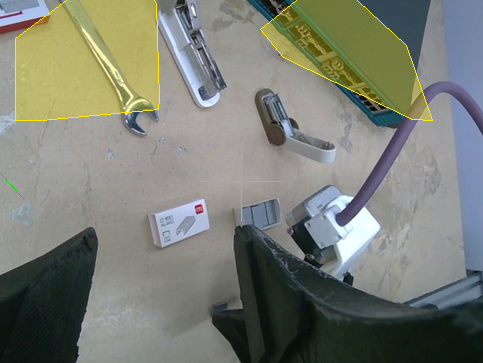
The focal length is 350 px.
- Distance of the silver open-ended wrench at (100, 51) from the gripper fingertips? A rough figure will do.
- 22 cm
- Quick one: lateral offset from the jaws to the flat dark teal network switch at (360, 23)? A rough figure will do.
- right 23 cm
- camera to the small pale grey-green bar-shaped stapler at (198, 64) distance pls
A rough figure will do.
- 34 cm
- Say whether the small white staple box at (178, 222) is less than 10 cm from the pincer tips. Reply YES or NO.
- NO
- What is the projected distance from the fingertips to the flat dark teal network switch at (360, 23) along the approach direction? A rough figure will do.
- 37 cm
